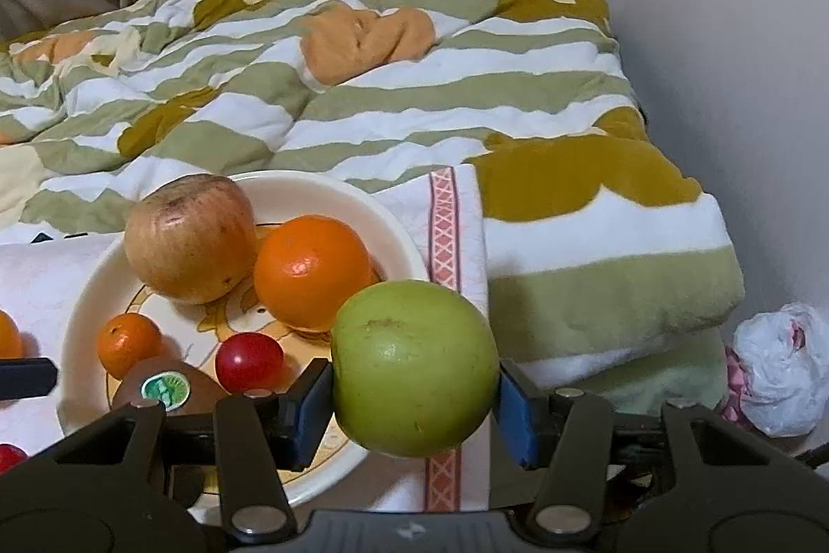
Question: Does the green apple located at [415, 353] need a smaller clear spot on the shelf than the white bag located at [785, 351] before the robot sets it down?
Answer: Yes

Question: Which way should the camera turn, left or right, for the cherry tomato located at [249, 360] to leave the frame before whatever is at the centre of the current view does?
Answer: Right

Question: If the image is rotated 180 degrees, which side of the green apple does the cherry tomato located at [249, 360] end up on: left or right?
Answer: Right

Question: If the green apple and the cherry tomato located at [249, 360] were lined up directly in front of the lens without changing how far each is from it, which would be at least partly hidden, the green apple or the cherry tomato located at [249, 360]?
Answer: The cherry tomato

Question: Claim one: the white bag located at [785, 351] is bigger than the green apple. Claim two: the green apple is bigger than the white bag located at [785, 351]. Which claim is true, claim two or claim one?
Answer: Claim one

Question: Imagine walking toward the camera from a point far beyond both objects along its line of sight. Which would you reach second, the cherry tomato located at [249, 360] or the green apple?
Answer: The green apple

